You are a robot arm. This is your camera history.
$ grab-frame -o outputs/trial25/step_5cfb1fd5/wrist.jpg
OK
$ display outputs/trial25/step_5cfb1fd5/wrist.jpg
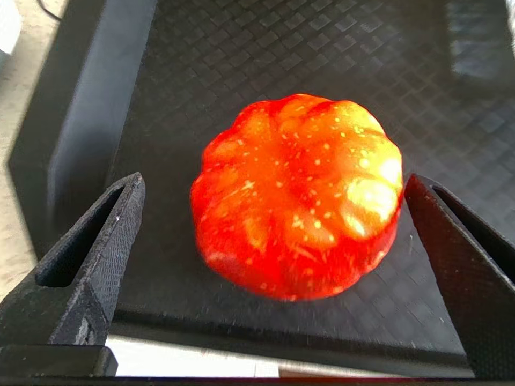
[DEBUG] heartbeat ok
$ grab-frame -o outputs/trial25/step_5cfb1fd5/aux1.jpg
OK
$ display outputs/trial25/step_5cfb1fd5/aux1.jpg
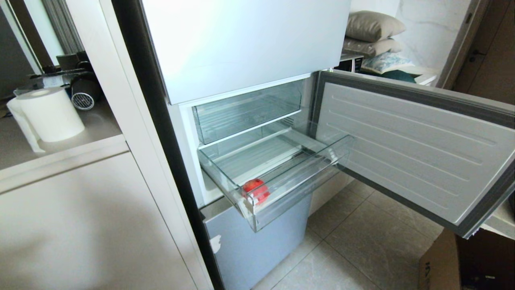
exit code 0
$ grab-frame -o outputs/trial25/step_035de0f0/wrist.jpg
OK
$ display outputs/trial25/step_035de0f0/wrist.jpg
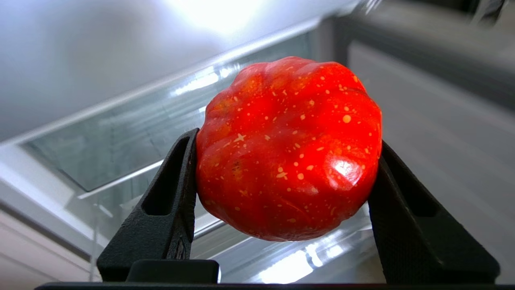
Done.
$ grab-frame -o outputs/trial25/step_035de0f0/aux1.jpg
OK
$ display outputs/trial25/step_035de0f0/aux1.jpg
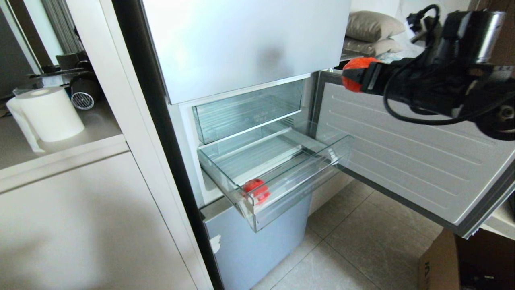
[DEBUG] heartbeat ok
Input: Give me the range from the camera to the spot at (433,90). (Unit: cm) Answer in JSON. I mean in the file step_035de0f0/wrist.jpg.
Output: {"value_cm": 26}
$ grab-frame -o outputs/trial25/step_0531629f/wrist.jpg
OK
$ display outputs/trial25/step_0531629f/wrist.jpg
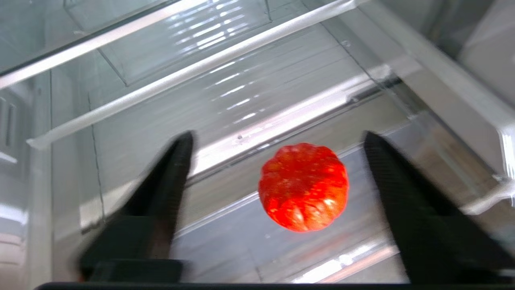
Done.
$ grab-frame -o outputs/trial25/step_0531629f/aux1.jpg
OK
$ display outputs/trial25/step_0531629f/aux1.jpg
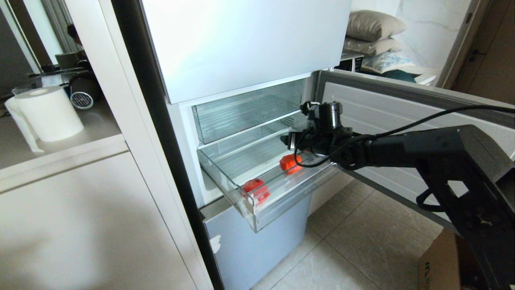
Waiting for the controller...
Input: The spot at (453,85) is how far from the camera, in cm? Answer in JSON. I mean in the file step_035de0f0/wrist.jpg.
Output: {"value_cm": 24}
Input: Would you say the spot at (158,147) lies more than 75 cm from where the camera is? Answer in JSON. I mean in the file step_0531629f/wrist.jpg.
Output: {"value": false}
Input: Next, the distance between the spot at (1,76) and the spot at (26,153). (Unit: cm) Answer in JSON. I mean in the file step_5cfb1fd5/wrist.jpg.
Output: {"value_cm": 10}
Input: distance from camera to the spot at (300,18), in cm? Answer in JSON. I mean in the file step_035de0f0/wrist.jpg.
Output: {"value_cm": 33}
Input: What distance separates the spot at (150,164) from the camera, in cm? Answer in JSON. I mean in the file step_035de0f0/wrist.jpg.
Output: {"value_cm": 46}
